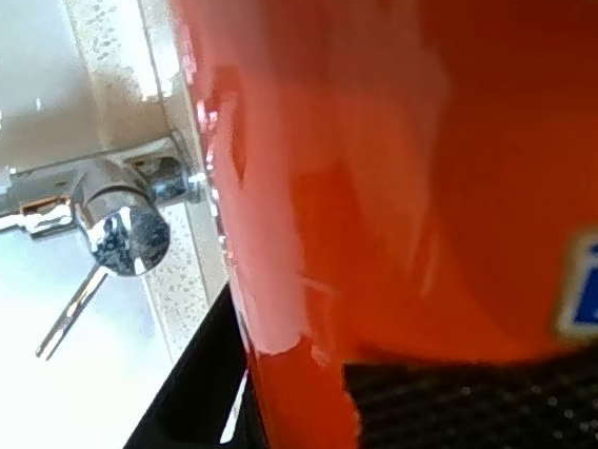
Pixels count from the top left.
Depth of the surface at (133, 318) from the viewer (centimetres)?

57.4 centimetres

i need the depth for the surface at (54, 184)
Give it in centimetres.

44.1 centimetres

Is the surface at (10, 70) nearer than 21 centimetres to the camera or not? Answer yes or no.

no

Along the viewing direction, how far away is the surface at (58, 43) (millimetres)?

455 millimetres

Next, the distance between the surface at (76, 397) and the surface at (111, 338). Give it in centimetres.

6.3 centimetres

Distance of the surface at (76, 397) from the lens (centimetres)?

58.9 centimetres

